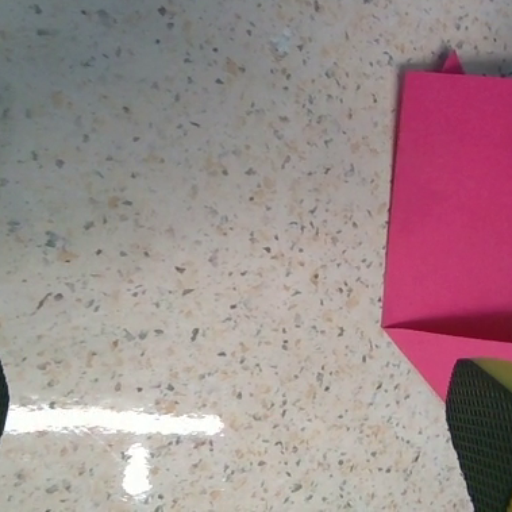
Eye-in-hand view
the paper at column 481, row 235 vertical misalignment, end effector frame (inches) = down 1.6
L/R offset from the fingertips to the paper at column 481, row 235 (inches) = right 4.1
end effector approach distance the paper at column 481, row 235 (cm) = 11.4
